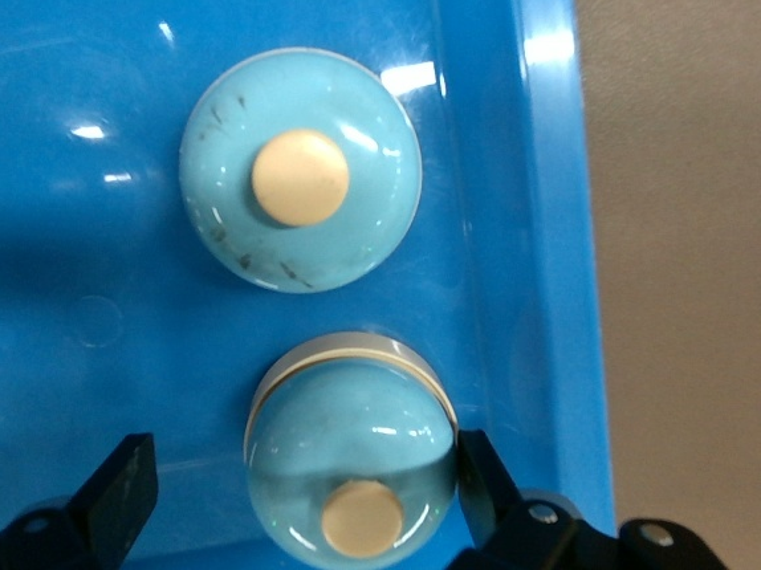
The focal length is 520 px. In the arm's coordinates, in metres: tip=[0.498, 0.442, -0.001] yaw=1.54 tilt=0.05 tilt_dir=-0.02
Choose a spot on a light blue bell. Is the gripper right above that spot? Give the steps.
Light blue bell: pixel (350, 471)
Going straight down, the gripper lands at: (306, 440)
Gap right in the picture ~ 0.013 m
Gap up in the picture ~ 0.012 m, after correcting for the viewing angle (in raw pixels, the point is below the landing spot)
Picture right, in the arm's axes = (cos(yaw), sin(yaw)) = (cos(1.54), sin(1.54)) = (0.031, 1.000)
Picture up, in the arm's axes = (-sin(yaw), cos(yaw)) = (-1.000, 0.031)
Move = gap right * picture right + gap up * picture up = 0.013 * (0.031, 1.000) + 0.012 * (-1.000, 0.031) = (-0.012, 0.013) m
Target = tip + move = (0.498, 0.442) + (-0.012, 0.013) = (0.486, 0.455) m
Length of the move = sqrt((-0.012)**2 + 0.013**2) = 0.018 m
Lined up (within 0.02 m)? 0.018 < 0.02, so yes
